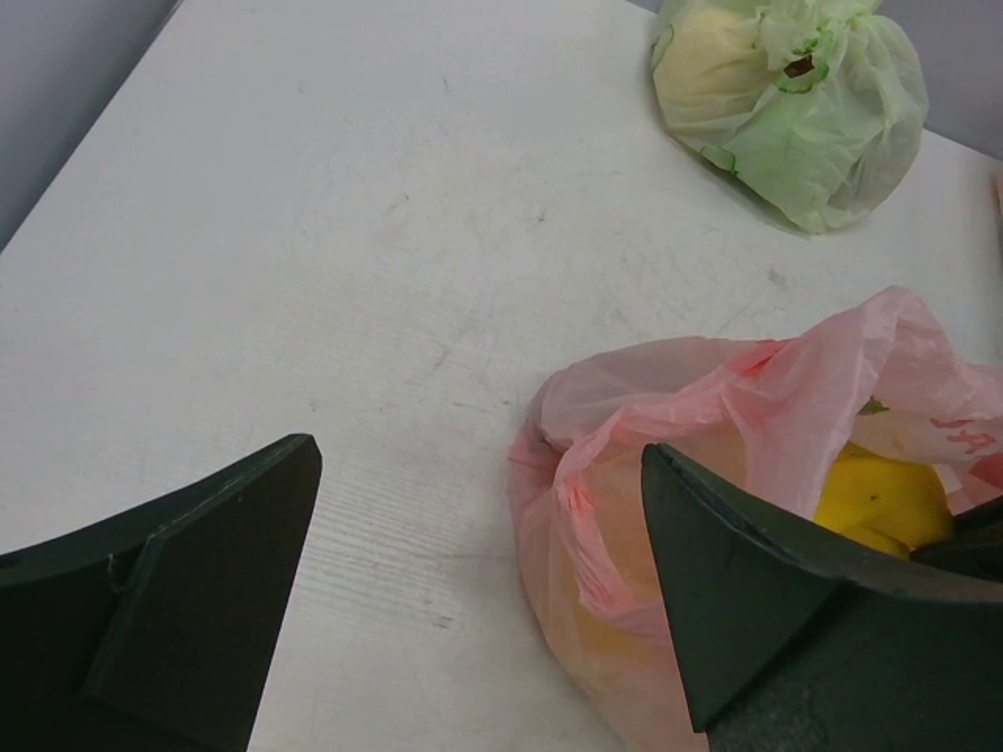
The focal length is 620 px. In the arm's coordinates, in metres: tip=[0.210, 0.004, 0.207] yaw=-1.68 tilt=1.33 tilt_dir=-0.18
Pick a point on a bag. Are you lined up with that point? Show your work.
Bag: pixel (800, 94)
Where the gripper would land if lowered vertically: (392, 567)
Gap right in the picture ≈ 0.256 m
Gap up in the picture ≈ 0.331 m
Picture right, in the arm's axes = (cos(yaw), sin(yaw)) = (cos(-1.68), sin(-1.68)) = (-0.109, -0.994)
Picture up, in the arm's axes = (-sin(yaw), cos(yaw)) = (0.994, -0.109)
Move = gap right * picture right + gap up * picture up = 0.256 * (-0.109, -0.994) + 0.331 * (0.994, -0.109) = (0.301, -0.291) m
New position = tip + move = (0.210, 0.004) + (0.301, -0.291) = (0.511, -0.287) m
Length of the move = sqrt(0.301^2 + (-0.291)^2) = 0.419 m
Lined up (within 0.02 m)? 0.419 >= 0.02, so no
